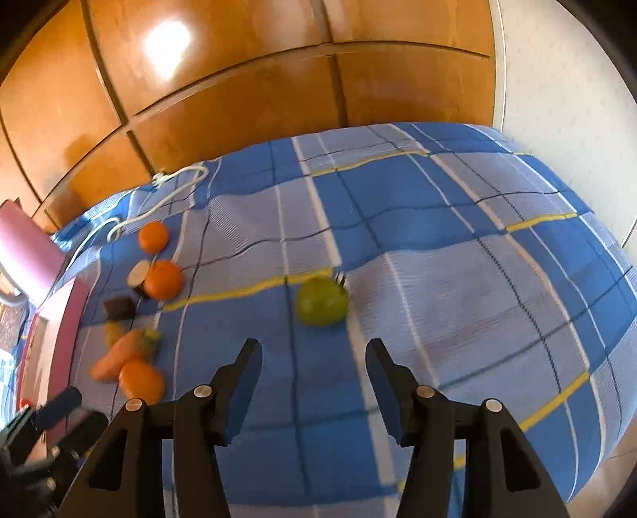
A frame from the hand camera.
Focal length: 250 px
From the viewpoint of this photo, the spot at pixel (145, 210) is 325 millimetres away.
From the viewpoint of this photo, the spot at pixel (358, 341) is 142 millimetres away.
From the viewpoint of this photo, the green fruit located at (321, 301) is 142 millimetres away.
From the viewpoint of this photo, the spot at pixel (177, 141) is 347 millimetres away.
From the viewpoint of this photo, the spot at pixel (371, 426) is 107 millimetres away.
